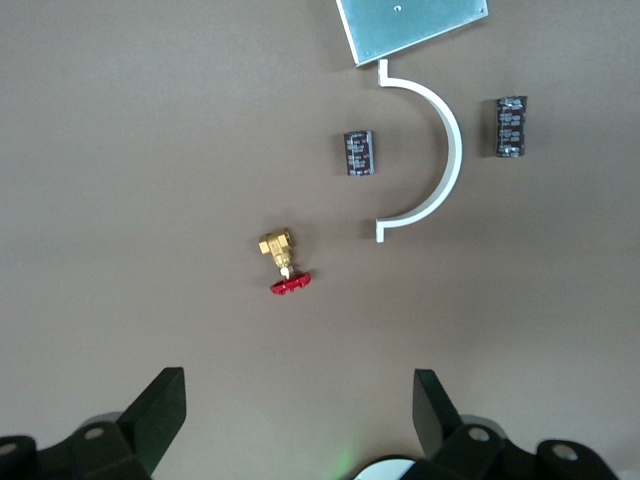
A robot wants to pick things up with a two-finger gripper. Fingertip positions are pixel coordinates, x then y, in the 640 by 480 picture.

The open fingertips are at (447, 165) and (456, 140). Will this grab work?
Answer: No

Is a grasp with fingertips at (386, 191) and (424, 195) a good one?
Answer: No

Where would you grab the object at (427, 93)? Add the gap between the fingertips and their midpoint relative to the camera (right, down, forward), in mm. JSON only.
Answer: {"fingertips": [[439, 153], [464, 152]], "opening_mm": 29, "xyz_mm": [146, -104, 438]}

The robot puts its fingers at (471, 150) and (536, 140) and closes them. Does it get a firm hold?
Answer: Yes

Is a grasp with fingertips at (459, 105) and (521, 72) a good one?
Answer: No

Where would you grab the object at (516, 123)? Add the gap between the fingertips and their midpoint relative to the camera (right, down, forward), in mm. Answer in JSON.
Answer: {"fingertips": [[483, 128], [526, 123]], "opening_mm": 47, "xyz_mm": [200, -130, 425]}

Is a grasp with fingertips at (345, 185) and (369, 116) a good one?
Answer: Yes

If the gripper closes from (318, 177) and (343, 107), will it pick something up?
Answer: No

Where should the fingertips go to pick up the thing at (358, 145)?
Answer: [[336, 154], [380, 148]]

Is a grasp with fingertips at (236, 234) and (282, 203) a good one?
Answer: No

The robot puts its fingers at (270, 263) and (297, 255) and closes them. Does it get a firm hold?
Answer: Yes

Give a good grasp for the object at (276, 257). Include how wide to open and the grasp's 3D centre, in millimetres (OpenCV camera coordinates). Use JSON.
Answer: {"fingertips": [[268, 262], [301, 253]], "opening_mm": 43, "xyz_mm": [-47, 17, 483]}

